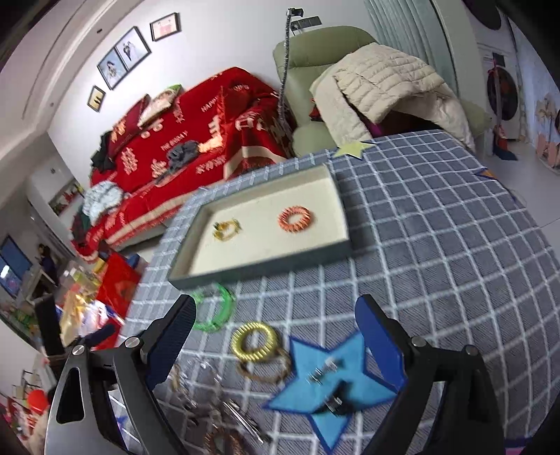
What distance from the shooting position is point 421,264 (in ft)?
0.686

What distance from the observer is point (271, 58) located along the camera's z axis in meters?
1.279

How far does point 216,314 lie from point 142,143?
2049 mm

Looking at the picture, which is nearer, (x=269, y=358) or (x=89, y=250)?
(x=269, y=358)

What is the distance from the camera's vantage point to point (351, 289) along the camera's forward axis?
0.231 meters

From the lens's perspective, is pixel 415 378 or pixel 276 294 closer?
pixel 415 378

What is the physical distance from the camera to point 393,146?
0.399 meters

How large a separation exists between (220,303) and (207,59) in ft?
6.524

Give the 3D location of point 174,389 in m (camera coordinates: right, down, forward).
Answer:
(-0.134, 0.202, 0.213)

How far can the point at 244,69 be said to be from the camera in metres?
1.357

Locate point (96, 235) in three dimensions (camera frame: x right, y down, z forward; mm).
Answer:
(-1861, -44, 1683)

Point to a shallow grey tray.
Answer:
[258,271]

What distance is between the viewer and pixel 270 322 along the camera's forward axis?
24.3 centimetres

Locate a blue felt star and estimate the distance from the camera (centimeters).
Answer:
(336, 382), 16.6 centimeters

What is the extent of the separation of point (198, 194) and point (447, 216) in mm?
620

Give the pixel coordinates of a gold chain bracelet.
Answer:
(227, 229)

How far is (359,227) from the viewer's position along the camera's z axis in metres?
0.288

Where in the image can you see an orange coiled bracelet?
(296, 219)

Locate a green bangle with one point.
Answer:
(218, 308)

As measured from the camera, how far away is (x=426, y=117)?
1.675ft

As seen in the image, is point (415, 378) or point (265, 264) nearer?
point (415, 378)

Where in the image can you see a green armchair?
[326, 70]

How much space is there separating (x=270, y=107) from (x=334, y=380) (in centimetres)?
137.6
